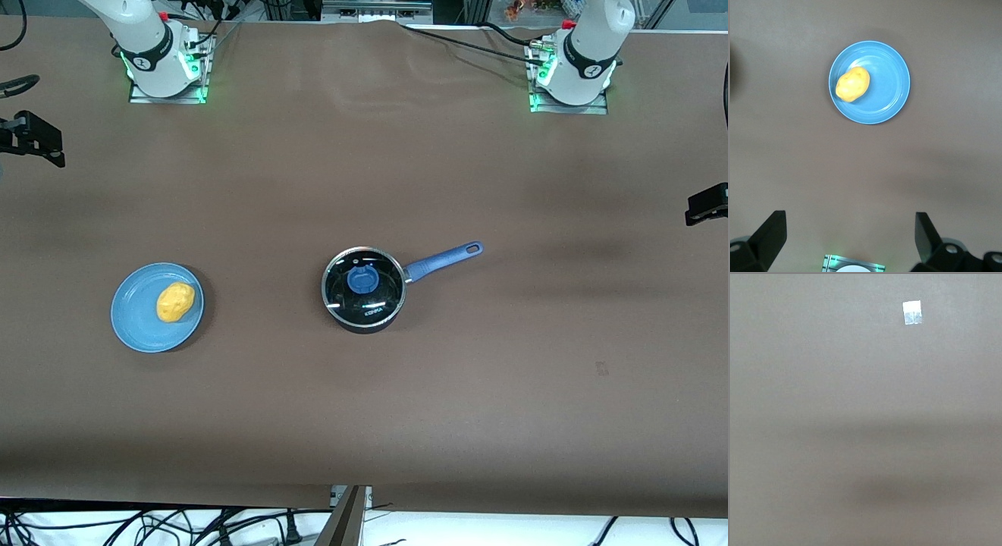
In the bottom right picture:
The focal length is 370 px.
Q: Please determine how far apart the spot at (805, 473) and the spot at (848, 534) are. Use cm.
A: 12.0 cm
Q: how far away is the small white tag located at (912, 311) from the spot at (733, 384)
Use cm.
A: 28.0 cm
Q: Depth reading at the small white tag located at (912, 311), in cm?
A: 52.8 cm
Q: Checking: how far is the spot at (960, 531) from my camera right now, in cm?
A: 56.6 cm
